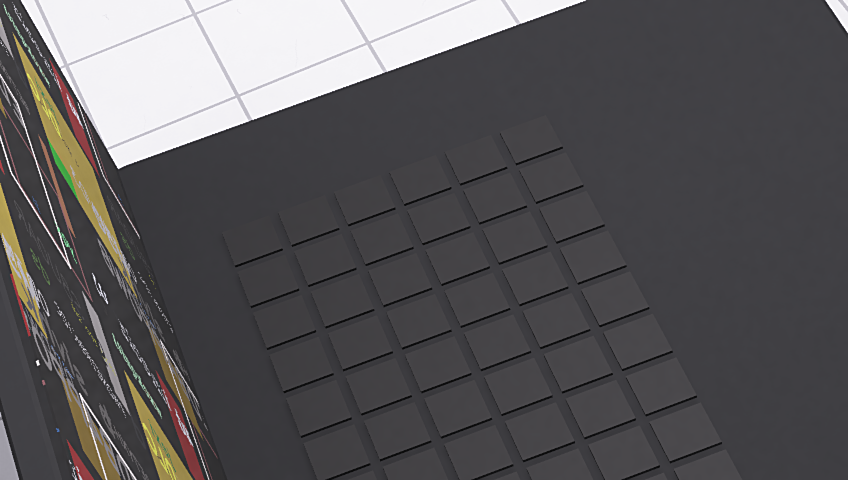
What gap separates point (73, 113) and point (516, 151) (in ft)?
0.464

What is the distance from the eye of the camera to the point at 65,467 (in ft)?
1.710

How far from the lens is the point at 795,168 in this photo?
2.726 ft

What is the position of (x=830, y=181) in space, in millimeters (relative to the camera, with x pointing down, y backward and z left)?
(-18, -825, -125)

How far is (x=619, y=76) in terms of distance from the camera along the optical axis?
2.864 ft

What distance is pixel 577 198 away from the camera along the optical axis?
838mm

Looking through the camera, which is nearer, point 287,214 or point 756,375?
point 756,375

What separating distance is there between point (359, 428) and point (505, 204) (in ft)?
0.311

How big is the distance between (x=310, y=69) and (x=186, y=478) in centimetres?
25.9

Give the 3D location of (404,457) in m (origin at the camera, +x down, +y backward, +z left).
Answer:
(0.063, -0.781, 0.006)

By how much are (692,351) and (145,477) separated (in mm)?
223

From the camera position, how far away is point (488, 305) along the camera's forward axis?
0.814 m

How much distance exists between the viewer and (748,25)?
2.881ft

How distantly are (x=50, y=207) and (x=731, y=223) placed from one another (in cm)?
24.0

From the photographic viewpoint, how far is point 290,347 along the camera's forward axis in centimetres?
81.7

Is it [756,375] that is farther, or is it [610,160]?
[610,160]

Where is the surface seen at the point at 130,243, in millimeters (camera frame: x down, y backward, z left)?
(1, -816, 89)

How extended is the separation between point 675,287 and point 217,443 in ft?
0.476

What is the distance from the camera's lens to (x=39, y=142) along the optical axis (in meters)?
0.709

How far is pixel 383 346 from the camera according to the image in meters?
0.810
